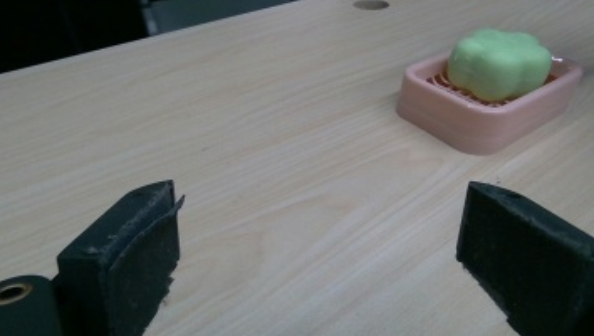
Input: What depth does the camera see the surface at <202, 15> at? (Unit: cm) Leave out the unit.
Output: 158.6
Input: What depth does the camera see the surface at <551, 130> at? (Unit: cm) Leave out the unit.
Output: 27.9
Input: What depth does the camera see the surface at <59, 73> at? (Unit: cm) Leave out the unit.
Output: 36.9
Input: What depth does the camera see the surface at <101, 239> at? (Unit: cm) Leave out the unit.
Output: 6.4
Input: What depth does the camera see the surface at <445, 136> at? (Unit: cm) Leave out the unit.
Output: 26.5
